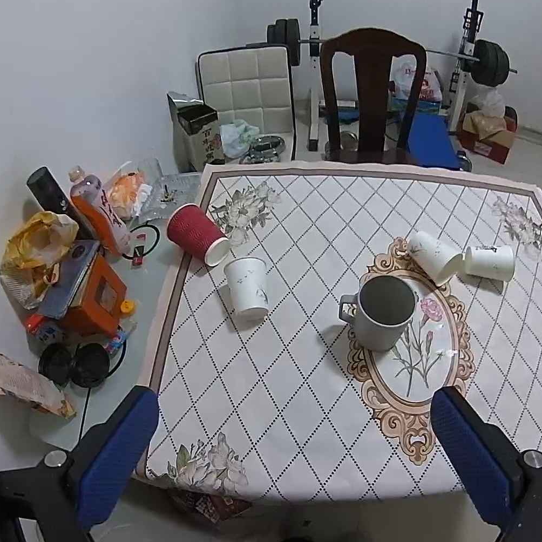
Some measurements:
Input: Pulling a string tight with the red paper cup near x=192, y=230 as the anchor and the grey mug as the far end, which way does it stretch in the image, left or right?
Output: right
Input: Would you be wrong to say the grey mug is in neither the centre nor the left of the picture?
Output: no
